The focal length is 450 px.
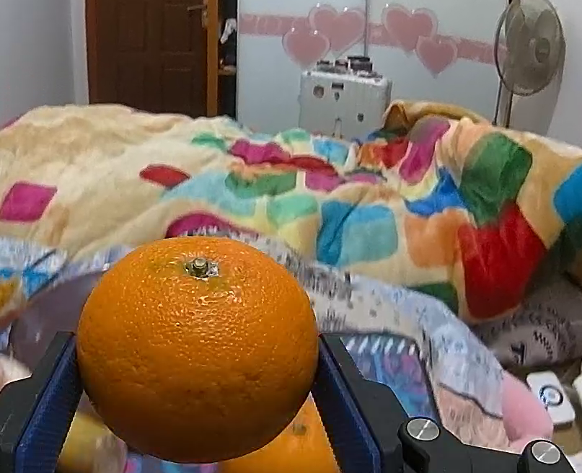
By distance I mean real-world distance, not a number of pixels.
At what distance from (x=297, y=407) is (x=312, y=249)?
498 mm

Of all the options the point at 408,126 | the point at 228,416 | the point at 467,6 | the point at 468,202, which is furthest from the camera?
the point at 467,6

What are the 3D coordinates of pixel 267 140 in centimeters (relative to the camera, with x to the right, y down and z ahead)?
(-5.6, -24.3, 111.8)

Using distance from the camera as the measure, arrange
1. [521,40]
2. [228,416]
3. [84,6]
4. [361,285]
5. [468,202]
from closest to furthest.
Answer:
[228,416], [361,285], [468,202], [521,40], [84,6]

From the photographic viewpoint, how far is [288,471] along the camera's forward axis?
6.69 inches

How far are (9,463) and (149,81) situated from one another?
2.777 meters

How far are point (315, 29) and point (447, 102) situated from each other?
0.719 m

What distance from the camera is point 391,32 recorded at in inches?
75.26

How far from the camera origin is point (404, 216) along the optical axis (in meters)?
0.652

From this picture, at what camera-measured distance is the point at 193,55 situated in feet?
8.085

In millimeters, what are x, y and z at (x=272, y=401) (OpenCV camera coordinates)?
(-3, 35, 90)

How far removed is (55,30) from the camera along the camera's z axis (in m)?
2.140

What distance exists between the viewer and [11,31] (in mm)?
1709

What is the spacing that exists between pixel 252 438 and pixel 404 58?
7.011 feet

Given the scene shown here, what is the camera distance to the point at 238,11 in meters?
1.895

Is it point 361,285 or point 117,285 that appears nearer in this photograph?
point 117,285

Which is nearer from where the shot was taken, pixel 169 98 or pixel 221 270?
pixel 221 270

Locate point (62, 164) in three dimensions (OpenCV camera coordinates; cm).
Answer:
(-39.2, -12.7, 69.5)

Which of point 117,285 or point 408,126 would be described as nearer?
point 117,285

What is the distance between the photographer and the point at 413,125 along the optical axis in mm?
1097

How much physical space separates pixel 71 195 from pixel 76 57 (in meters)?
2.352

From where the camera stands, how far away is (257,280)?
10.2 centimetres

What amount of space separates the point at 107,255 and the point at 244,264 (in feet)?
1.542
